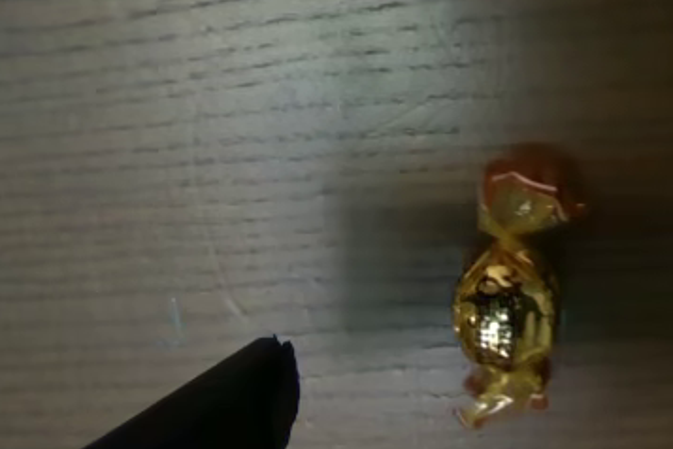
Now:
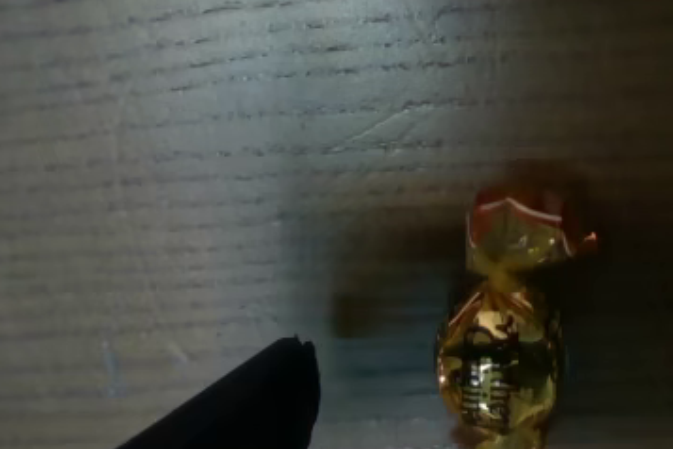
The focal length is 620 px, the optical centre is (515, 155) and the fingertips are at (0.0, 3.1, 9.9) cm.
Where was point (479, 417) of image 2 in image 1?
[488, 355]
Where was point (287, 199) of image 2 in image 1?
[330, 176]
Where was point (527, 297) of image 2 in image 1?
[528, 256]
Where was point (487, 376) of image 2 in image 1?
[495, 319]
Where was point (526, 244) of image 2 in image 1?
[528, 211]
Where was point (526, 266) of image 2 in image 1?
[528, 230]
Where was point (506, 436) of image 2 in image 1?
[511, 375]
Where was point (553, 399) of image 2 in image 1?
[550, 340]
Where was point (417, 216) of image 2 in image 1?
[437, 191]
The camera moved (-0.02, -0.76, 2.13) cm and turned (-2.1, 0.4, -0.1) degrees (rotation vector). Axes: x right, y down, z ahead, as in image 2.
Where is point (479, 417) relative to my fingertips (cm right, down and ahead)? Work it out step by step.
In image 1: (488, 355)
Lens distortion: small
Without the rotation = (488, 355) rotated by (2.1, -0.4, 0.1) degrees = (484, 330)
Disparity in y = 330 - 417 = -87 px
Pixels from centre = 330 - 155 = 175 px
Depth = (focal length * move down - pixels from centre * move ahead) / disparity = (620 * (-0.76) - 175 * 2.13) / (-87) = (-471.2 - 372.75) / (-87) = -843.95 / (-87) = 9.7 cm
Right of the camera = (x - centre x) * depth / focal length = (479 - 515) * 9.7 / 620 = -0.6 cm
Down from the camera = (y - centre y) * depth / focal length = (417 - 155) * 9.7 / 620 = 4.1 cm
Offset = (right, down, depth) - fingertips = (-0.6, 4.1, 9.7) - (0.0, 3.1, 9.9) = (-0.6, 1.0, -0.2) cm
Would the fingertips close on that exact spot? yes
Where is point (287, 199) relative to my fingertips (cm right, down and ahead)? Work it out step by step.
In image 1: (330, 176)
Lens distortion: small
Without the rotation = (330, 176) rotated by (2.1, -0.4, 0.1) degrees = (325, 153)
Disparity in y = 153 - 199 = -46 px
Pixels from centre = 153 - 155 = -2 px
Depth = (focal length * move down - pixels from centre * move ahead) / disparity = (620 * (-0.76) - (-2) * 2.13) / (-46) = (-471.2 - (-4.26)) / (-46) = -466.94 / (-46) = 10.2 cm
Right of the camera = (x - centre x) * depth / focal length = (287 - 515) * 10.2 / 620 = -3.8 cm
Down from the camera = (y - centre y) * depth / focal length = (199 - 155) * 10.2 / 620 = 0.7 cm
Offset = (right, down, depth) - fingertips = (-3.8, 0.7, 10.2) - (0.0, 3.1, 9.9) = (-3.8, -2.4, 0.3) cm
Would the fingertips close on that exact spot? no
